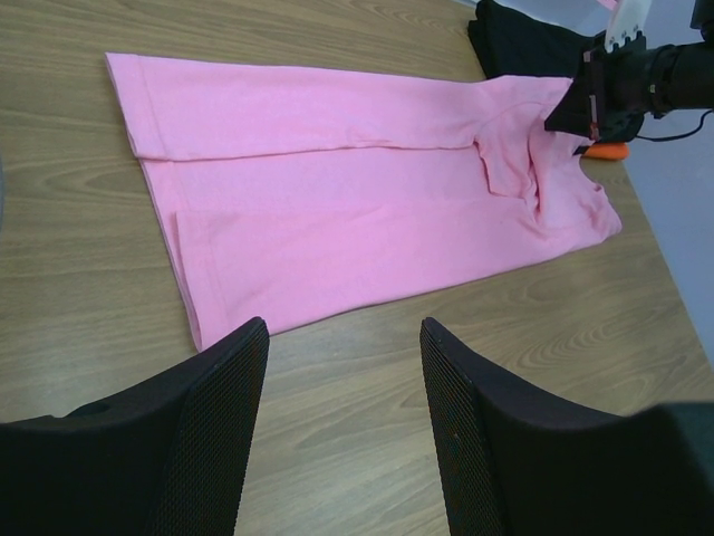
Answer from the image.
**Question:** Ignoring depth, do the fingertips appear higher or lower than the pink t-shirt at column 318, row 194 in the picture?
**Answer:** lower

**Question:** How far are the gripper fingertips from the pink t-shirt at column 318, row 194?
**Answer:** 266 millimetres

